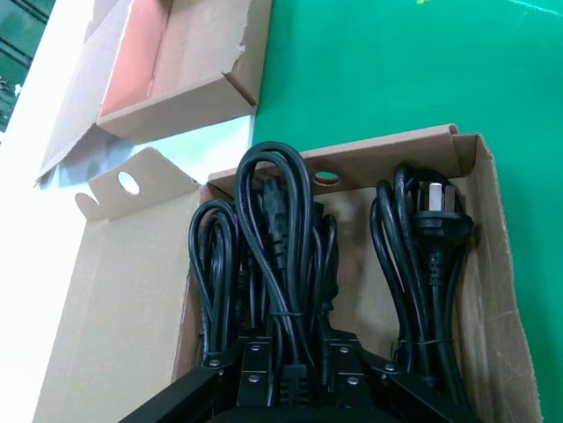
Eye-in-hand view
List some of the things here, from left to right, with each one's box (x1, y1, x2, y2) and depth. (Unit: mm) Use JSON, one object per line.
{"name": "cardboard box", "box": [34, 125, 542, 423], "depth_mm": 287}
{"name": "cardboard box", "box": [40, 0, 271, 175], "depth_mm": 442}

